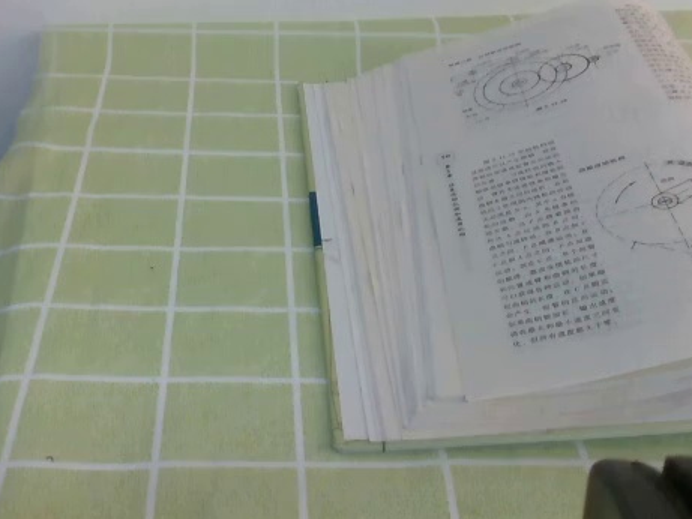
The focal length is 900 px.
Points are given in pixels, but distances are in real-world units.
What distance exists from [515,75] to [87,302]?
0.25 metres

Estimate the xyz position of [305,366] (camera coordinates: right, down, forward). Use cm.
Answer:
(-1.6, 4.2, 35.5)

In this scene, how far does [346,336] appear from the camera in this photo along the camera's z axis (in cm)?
36.7

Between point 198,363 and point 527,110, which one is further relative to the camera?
point 527,110

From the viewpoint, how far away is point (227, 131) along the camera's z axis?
0.50 meters

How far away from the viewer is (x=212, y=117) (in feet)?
1.66

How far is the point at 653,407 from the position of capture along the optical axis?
32.5 cm

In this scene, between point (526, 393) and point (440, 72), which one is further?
point (440, 72)

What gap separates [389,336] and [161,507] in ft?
0.38

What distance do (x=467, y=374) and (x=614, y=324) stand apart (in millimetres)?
56

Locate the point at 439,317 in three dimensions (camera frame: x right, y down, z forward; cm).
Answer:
(3.8, 2.4, 36.9)

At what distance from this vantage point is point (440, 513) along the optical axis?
0.995 ft

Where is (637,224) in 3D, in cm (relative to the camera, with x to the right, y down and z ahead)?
(11.5, -1.4, 36.8)

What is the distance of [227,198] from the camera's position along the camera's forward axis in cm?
44.5

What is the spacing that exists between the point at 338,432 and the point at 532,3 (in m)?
0.40

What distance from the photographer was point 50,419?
0.32 metres

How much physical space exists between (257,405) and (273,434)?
16 mm

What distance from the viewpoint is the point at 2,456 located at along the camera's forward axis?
309 mm

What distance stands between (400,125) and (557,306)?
17.4 cm

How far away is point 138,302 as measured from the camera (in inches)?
14.90
